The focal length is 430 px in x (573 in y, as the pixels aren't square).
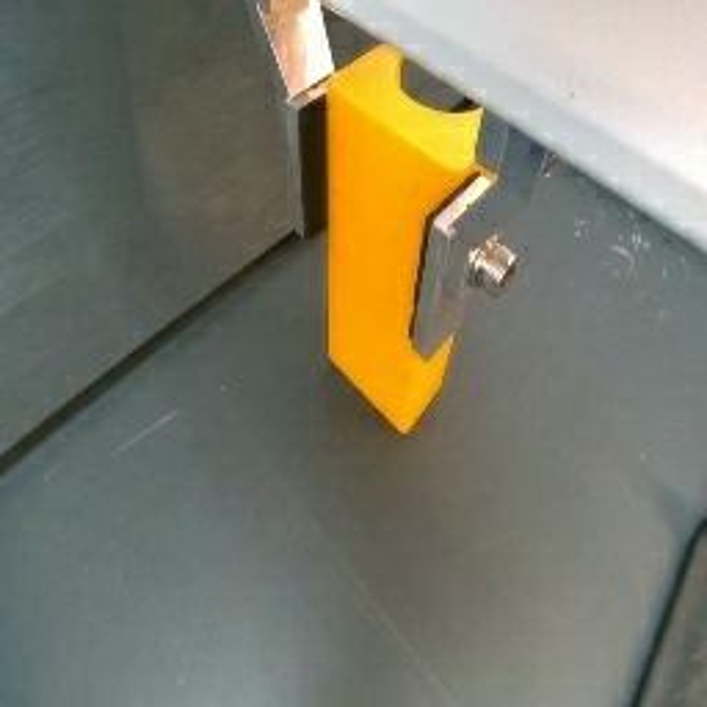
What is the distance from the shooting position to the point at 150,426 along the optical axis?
188 mm

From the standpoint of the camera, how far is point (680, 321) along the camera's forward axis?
224mm

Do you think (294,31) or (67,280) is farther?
(67,280)

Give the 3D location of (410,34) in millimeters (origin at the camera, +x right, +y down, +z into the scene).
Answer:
(12, -45, 80)

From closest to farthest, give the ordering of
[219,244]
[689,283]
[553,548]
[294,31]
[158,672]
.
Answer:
[294,31], [158,672], [553,548], [219,244], [689,283]

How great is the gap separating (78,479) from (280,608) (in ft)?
0.307

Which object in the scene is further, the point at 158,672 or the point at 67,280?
the point at 67,280

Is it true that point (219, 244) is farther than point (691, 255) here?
No

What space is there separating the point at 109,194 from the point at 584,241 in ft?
0.823

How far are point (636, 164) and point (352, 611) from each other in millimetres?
136

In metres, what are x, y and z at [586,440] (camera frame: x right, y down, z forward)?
(0.107, 0.028, 0.190)

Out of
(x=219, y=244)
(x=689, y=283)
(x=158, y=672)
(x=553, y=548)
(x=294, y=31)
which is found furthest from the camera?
(x=689, y=283)

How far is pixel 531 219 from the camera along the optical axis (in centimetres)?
25.9

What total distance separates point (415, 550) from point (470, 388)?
0.065 meters

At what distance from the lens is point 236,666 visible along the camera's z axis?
146 millimetres

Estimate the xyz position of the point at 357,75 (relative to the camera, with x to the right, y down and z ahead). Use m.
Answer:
(0.004, -0.063, 0.128)

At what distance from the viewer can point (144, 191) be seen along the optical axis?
19.6cm

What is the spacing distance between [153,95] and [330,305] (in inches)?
4.39

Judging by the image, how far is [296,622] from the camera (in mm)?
153

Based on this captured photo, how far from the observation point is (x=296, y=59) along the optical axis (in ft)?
0.411

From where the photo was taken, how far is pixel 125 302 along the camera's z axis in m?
0.194

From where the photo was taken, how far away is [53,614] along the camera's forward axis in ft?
0.499

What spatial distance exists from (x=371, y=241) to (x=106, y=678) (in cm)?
14.1
